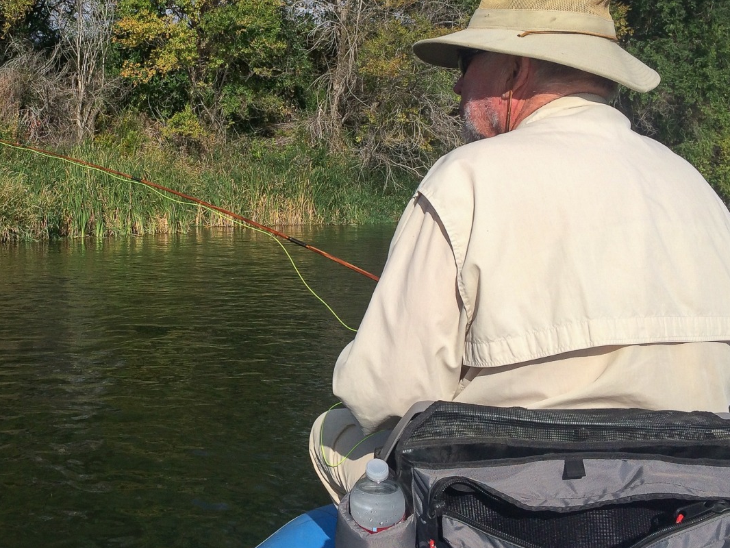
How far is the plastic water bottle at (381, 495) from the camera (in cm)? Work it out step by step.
Endpoints: (376, 457), (376, 532)
Physical size ≈ 13.0 cm
Size in the image = 532 - 457 = 75 px
Focal length ≈ 1000 px
Depth = focal length * physical size / size in the image = 1000 * 13.0 / 75 = 173.3 cm
